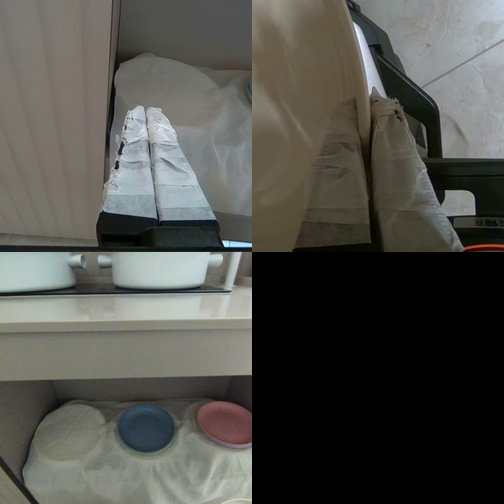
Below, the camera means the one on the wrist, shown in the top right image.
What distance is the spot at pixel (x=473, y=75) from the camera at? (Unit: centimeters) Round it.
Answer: 62 cm.
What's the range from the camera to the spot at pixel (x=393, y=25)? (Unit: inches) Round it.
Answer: 24 in.
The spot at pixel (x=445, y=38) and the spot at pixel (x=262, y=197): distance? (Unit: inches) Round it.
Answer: 19 in.
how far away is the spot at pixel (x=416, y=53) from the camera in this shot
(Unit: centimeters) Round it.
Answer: 62 cm.
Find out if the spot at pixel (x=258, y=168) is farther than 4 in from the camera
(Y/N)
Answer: Y.
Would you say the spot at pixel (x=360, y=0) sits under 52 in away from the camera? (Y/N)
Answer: Y.
